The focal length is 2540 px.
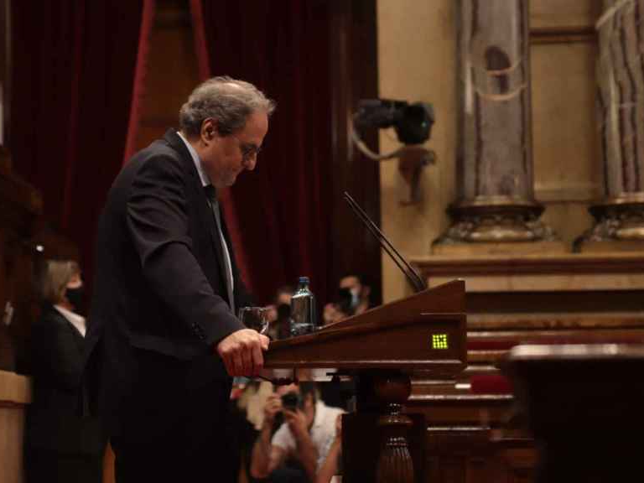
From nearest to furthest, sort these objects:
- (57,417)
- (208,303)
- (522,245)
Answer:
(208,303) < (57,417) < (522,245)

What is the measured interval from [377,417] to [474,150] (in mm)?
8324

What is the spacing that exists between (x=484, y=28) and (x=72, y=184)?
327cm

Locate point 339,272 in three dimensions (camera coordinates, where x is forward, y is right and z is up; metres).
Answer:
(16.55, 0.11, -0.21)

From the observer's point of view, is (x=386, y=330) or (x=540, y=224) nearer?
(x=386, y=330)

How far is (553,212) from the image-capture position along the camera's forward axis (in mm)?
15787

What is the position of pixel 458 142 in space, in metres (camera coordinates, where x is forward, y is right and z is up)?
(15.28, 0.82, 0.59)

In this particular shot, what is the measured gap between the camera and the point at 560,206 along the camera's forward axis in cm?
1580

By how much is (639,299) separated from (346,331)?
351 inches

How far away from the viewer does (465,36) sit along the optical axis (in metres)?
15.1

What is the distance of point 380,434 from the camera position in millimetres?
6700

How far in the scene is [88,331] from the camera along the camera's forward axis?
20.7 ft

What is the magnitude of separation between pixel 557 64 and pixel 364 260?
73.7 inches

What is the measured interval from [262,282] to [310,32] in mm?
1738

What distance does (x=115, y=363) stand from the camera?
617cm

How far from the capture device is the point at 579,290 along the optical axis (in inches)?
579

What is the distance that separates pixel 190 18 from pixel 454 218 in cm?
324

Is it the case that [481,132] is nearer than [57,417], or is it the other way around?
[57,417]

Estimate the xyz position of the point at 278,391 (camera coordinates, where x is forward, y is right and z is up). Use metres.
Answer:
(12.03, -0.20, -0.71)

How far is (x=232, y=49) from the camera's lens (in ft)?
54.9

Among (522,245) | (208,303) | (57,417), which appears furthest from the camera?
(522,245)

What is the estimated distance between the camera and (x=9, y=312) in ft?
39.0

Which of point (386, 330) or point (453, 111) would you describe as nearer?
point (386, 330)
